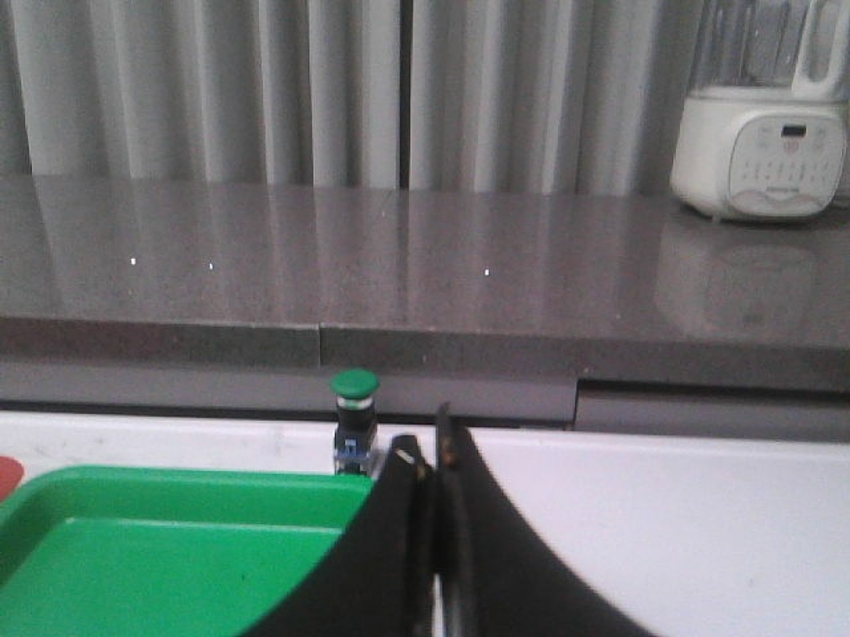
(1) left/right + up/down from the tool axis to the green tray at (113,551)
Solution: Roughly 206 mm left and 233 mm down.
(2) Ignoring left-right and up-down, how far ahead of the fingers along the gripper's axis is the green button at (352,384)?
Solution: 353 mm ahead.
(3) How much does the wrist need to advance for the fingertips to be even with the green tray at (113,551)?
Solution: 248 mm or so.
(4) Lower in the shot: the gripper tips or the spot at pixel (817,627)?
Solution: The spot at pixel (817,627) is lower in the shot.
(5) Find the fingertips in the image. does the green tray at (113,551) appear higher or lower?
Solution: In the image, the green tray at (113,551) appears lower than the fingertips.
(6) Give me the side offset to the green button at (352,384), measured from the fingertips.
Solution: 59 mm left, approximately.
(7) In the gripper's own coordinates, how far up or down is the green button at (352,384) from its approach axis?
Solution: Move the gripper 165 mm down.
